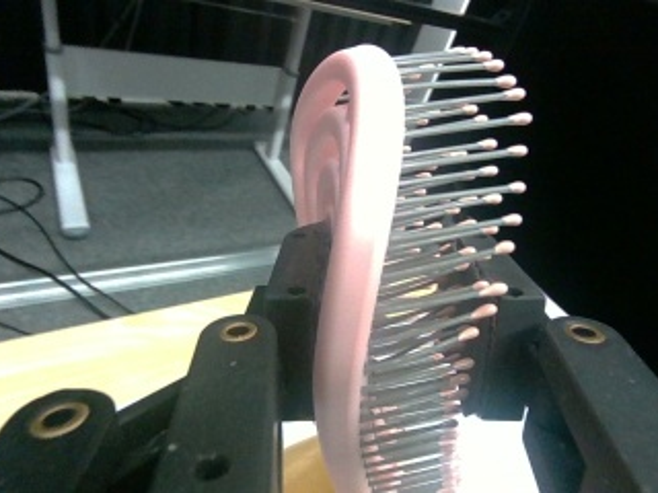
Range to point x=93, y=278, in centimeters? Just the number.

120.3

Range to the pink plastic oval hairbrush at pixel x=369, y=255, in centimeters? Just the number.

6.6

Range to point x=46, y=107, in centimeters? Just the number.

167.8

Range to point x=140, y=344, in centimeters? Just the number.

39.1

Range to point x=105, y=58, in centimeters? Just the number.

137.9

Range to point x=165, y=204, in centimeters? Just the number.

150.7

